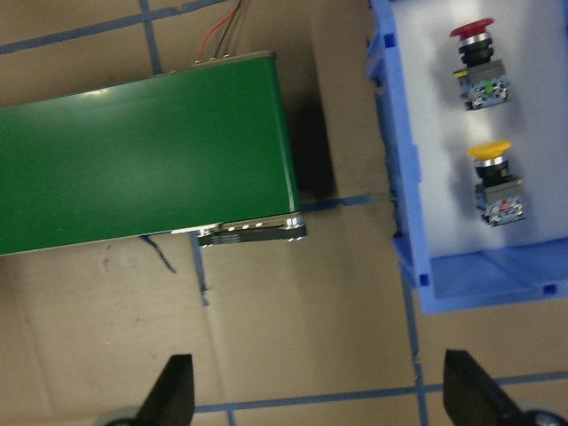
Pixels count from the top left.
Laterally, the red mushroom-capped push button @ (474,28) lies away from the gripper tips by 15.7 centimeters right.
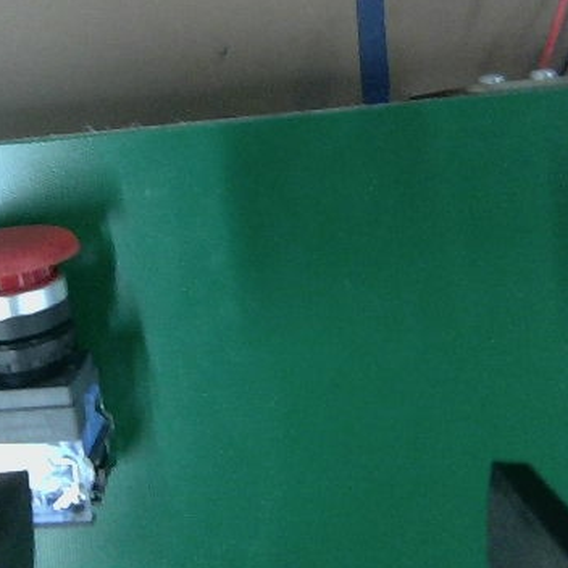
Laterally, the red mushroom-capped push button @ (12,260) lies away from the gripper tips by 6.2 centimeters left.
